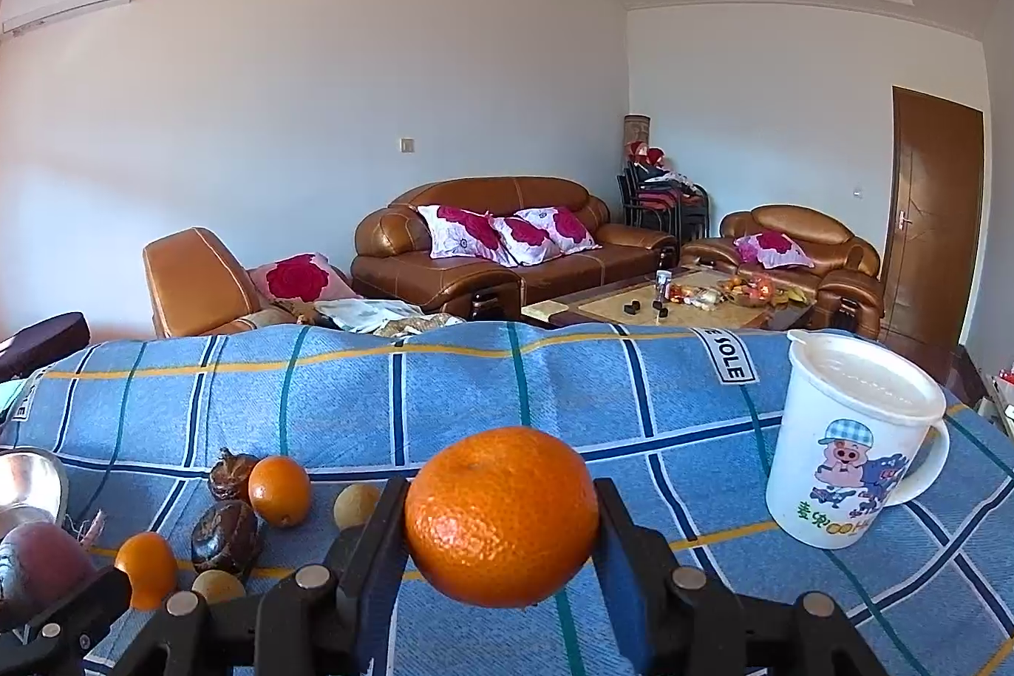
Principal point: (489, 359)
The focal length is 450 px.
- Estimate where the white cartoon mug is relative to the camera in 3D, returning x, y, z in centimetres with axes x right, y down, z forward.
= (16.3, 1.8, 15.6)
